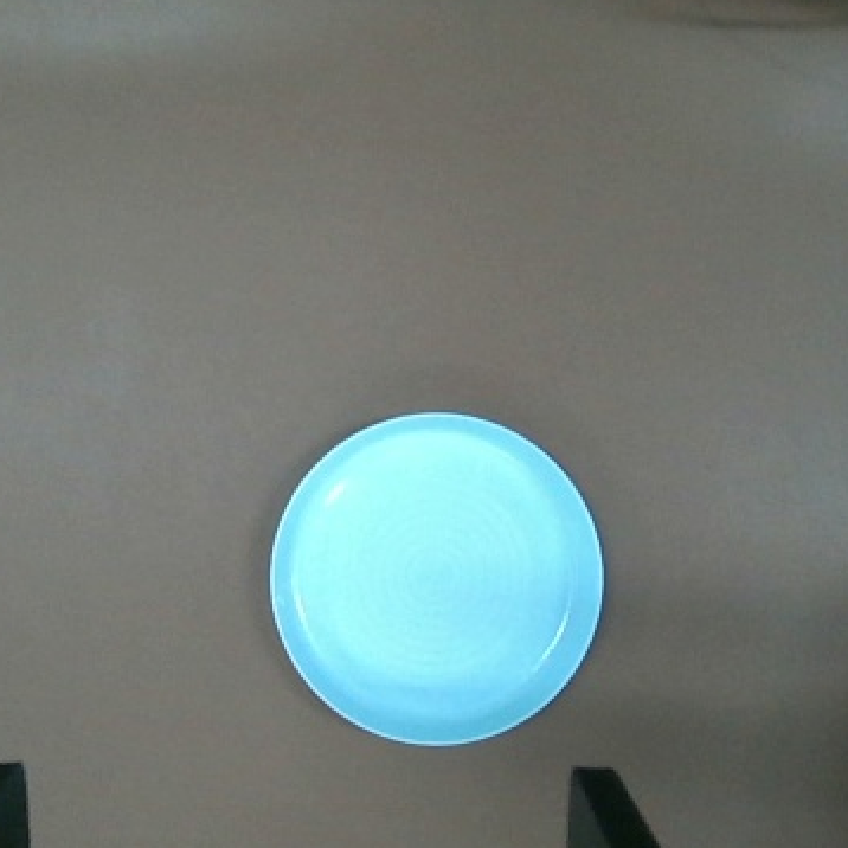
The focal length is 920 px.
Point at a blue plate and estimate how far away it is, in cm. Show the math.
Position in the image: (434, 569)
Edge pixels: (319, 696), (554, 461)
Apparent size = sqrt((554 - 319)^2 + (696 - 461)^2) = 332 px
Actual size: about 18.6 cm
Distance from the camera = focal length * actual size / apparent size = 920 * 18.6 / 332 = 51.5 cm
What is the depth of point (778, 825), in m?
0.52
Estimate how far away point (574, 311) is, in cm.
53.7
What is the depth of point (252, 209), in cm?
54.3
